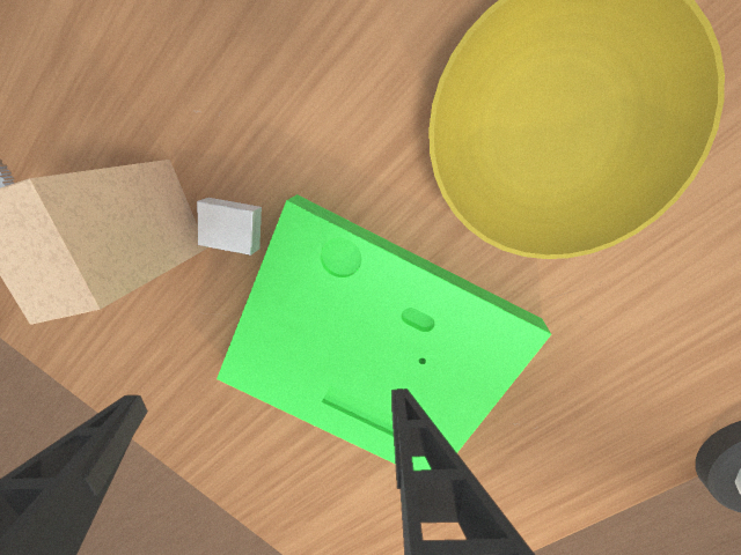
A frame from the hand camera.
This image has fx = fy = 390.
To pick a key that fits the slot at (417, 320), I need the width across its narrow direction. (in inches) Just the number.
0.6

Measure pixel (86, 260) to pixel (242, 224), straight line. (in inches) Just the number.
4.1

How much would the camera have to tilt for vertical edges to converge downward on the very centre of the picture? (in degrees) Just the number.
23

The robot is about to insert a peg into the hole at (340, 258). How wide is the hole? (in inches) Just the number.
1.2

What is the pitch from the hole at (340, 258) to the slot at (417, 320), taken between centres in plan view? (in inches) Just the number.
3.0

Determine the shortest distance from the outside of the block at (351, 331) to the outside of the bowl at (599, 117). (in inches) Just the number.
1.7

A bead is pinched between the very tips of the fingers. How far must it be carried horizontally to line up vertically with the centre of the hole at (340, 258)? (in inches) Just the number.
1.2

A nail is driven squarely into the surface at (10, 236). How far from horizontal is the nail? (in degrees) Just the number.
90

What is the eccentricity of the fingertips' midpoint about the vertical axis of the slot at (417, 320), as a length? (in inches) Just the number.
3.2

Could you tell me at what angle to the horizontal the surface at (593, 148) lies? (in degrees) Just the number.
1

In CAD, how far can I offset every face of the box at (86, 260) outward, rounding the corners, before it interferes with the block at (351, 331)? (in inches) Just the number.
2.1

